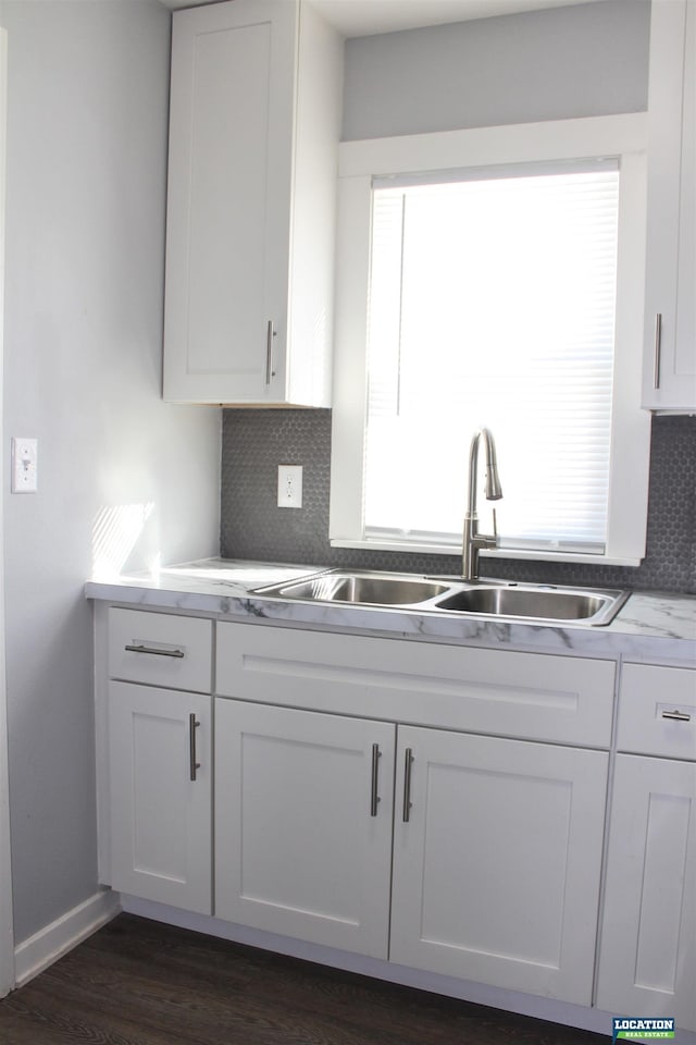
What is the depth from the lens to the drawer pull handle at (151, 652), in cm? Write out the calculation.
Edges: (124, 648), (184, 654)
Actual size across the line of sight: about 14.8 cm
Apparent size = sqrt((184 - 124)^2 + (654 - 648)^2) = 60 px
Focal length: about 890 px
Depth = focal length * actual size / apparent size = 890 * 14.8 / 60 = 219.5 cm
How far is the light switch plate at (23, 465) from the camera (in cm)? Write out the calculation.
Edges: (25, 437), (24, 494)
Actual size across the line of sight: about 12.6 cm
Apparent size = sqrt((25 - 24)^2 + (494 - 437)^2) = 57 px
Depth = focal length * actual size / apparent size = 890 * 12.6 / 57 = 196.7 cm
